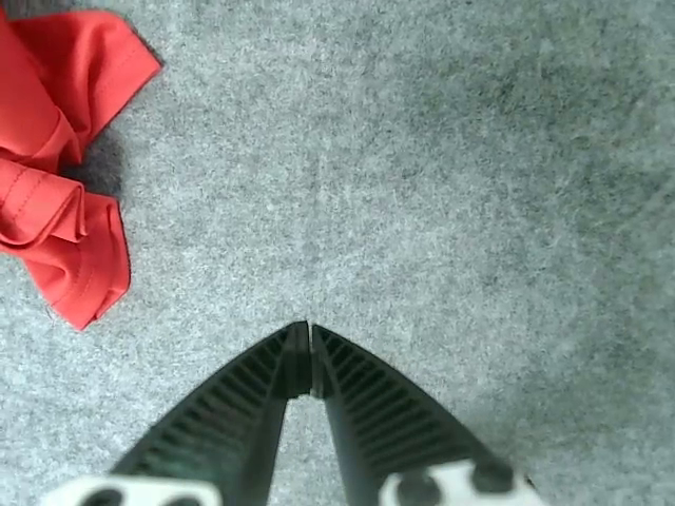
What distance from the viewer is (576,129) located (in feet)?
0.686

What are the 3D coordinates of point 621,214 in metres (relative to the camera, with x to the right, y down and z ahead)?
(0.130, -0.018, 0.218)

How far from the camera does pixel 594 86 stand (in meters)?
0.204

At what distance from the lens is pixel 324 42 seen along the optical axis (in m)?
0.203

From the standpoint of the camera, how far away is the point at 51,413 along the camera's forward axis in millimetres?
256

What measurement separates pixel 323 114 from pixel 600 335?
17.0 cm

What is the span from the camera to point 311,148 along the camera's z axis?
0.215 m

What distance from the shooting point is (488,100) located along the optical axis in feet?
0.680

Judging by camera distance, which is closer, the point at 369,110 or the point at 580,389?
the point at 369,110

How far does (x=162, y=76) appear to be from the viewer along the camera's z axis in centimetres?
20.9

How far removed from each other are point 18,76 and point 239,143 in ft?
0.279

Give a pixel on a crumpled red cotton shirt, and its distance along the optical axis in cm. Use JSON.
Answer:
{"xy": [58, 200], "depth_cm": 18.6}

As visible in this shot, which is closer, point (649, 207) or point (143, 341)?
point (649, 207)

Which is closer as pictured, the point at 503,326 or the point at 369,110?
the point at 369,110

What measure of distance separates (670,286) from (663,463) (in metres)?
0.100

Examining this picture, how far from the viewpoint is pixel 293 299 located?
0.767ft

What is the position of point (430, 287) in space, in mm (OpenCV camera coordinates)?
(46, 16, 230)

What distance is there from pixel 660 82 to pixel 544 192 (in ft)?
0.211
